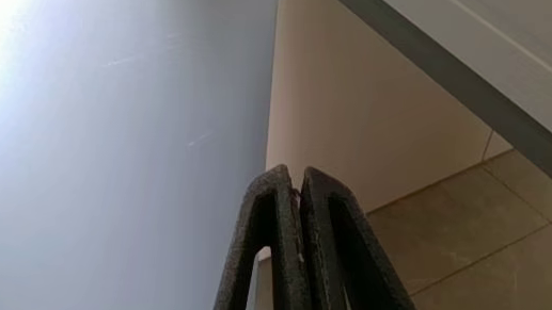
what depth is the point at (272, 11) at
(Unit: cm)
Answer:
I'd say 86.2 cm.
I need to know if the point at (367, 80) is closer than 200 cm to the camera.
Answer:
yes
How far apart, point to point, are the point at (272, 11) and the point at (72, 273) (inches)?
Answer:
approx 17.0 in
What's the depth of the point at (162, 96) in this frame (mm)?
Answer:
Depth: 838 mm.
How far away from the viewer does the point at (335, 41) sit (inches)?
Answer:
About 42.2 in.
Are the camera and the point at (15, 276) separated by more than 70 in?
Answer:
no
